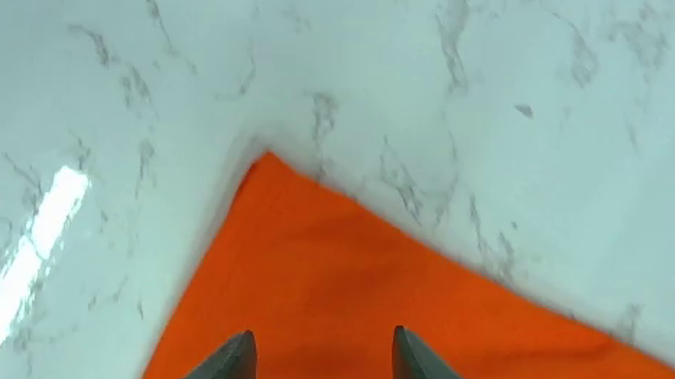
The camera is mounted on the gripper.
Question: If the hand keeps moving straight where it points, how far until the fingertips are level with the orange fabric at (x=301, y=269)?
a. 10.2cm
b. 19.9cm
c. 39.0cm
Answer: a.

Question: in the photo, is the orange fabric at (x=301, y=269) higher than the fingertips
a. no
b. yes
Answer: b.

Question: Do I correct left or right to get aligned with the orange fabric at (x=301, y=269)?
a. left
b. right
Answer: a.

